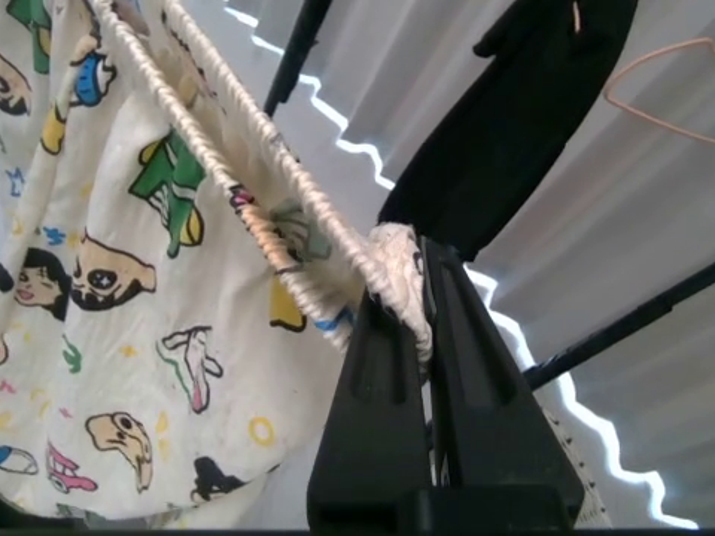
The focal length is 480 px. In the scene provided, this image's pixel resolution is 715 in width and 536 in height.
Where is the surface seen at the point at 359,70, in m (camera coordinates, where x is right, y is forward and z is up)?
(0.006, 1.283, 0.525)

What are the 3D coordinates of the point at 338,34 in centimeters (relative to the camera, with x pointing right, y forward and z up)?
(-4.8, 124.2, 60.1)

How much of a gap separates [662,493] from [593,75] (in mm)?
1020

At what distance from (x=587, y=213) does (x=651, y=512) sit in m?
0.714

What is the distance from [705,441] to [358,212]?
100.4cm

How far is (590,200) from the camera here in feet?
3.265

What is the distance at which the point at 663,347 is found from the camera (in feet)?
3.178

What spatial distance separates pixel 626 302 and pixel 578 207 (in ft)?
0.748

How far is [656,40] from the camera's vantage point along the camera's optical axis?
2.750 ft

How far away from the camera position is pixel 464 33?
1069 millimetres

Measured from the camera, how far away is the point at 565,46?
0.484 metres

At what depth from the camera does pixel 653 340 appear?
98.1cm

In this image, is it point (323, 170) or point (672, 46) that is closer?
point (672, 46)

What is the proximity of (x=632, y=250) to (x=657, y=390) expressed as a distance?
0.304 m

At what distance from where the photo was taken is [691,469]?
99.5 centimetres

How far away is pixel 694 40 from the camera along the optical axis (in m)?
0.797

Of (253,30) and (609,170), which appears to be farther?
(253,30)

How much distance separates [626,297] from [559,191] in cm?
26.6

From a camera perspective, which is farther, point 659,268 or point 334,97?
point 334,97

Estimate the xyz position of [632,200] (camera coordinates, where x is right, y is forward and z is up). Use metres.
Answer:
(0.549, 0.942, 0.135)

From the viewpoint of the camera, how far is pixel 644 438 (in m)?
1.040
